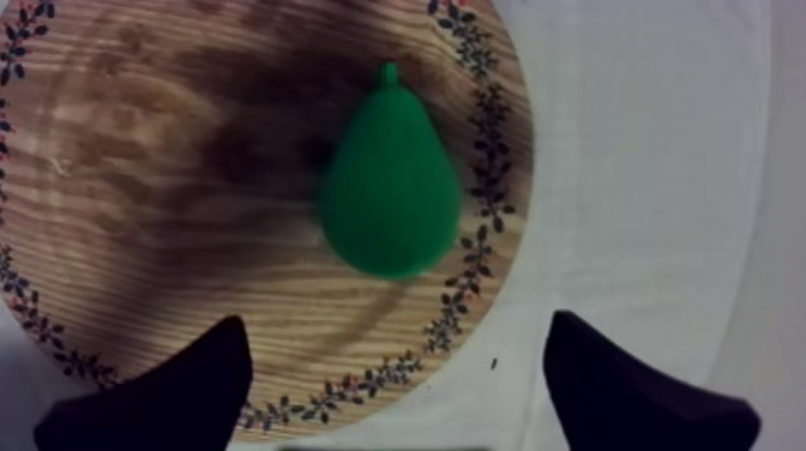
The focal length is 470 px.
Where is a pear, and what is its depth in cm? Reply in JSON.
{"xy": [388, 192], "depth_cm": 17.9}
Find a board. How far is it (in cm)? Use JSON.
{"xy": [168, 156], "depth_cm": 19.6}
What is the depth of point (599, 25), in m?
0.227
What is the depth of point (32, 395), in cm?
20.9
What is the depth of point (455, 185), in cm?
19.1
